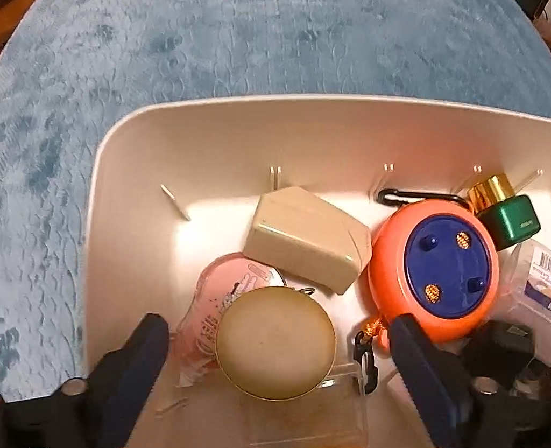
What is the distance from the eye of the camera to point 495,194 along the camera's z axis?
0.168 meters

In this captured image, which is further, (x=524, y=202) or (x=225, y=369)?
(x=524, y=202)

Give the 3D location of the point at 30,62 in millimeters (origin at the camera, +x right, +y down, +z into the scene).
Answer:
(-245, -164, 234)

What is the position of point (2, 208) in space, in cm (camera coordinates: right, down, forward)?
(-20.6, -1.3, 18.8)

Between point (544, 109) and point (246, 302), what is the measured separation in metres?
0.326

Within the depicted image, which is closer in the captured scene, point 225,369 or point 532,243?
point 225,369

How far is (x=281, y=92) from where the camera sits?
218 mm

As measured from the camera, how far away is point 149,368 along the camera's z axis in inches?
3.59

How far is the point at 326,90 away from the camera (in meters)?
0.220

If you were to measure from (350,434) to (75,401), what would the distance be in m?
0.145

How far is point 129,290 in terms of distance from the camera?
0.122 metres

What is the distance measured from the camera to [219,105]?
114 mm

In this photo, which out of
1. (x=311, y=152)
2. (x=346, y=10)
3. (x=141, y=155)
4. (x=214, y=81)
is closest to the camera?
(x=141, y=155)

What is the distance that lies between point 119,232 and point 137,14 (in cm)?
25.1

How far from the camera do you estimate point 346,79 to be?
224 mm

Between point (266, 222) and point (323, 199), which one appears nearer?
point (266, 222)

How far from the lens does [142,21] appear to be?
24.4 centimetres

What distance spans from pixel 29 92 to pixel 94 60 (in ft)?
0.229

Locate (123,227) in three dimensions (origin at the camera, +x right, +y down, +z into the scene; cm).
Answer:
(-6.0, 0.1, 12.1)

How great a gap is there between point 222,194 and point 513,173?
18.3cm

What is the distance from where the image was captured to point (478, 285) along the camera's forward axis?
0.144 m

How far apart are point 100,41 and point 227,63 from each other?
0.132 m

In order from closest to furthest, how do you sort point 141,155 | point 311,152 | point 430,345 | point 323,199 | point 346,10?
point 430,345, point 141,155, point 311,152, point 323,199, point 346,10
